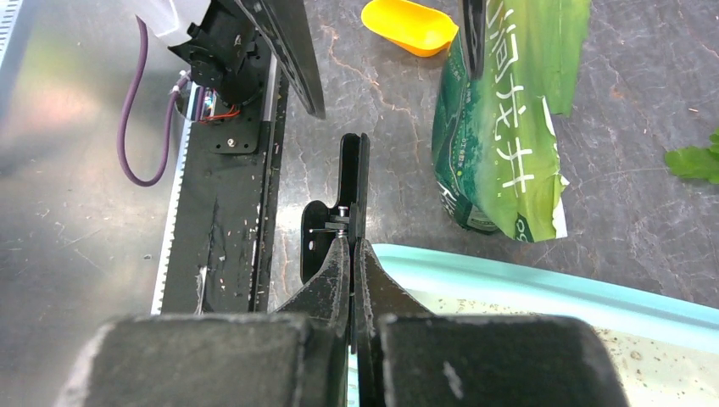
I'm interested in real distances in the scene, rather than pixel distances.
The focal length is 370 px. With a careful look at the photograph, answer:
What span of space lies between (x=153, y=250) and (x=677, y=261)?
2.073 feet

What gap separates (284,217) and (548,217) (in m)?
0.314

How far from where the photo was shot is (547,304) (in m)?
0.277

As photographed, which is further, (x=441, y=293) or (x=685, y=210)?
(x=685, y=210)

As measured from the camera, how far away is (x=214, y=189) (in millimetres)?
490

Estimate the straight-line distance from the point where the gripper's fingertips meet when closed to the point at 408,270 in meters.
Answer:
0.184

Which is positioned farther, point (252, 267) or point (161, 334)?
point (252, 267)

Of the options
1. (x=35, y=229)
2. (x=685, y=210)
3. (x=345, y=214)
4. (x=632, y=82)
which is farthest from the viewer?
(x=35, y=229)

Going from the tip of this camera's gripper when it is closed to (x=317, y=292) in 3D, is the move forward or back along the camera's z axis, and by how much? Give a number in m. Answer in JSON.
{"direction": "back", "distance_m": 0.059}

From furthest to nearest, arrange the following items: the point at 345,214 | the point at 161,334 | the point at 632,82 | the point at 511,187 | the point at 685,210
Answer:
1. the point at 632,82
2. the point at 685,210
3. the point at 511,187
4. the point at 345,214
5. the point at 161,334

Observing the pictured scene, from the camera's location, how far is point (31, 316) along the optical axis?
1.550ft

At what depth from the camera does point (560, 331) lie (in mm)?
33

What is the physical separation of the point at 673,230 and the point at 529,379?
51.9 centimetres

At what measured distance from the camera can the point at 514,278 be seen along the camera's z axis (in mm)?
316

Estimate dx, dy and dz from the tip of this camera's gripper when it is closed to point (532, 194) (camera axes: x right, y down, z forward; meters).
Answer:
(0.127, -0.025, 0.112)

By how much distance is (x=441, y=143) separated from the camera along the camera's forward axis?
38.1 centimetres

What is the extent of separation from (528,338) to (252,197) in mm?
477

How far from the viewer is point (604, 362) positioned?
32mm

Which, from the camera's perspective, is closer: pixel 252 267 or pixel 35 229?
pixel 252 267

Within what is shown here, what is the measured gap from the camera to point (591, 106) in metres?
0.466

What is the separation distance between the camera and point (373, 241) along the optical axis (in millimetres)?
452

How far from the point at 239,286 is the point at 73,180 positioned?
11.93 inches

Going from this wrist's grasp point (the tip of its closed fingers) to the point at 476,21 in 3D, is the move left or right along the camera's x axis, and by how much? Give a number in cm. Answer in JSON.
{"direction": "right", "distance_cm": 4.6}

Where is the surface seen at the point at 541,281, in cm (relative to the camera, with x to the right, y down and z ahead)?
(16.1, 6.8, 32.0)

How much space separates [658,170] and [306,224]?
480 millimetres

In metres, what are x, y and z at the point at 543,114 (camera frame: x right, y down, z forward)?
(0.140, -0.068, 0.275)

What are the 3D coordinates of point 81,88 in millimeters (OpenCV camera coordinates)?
(-430, -180, 563)
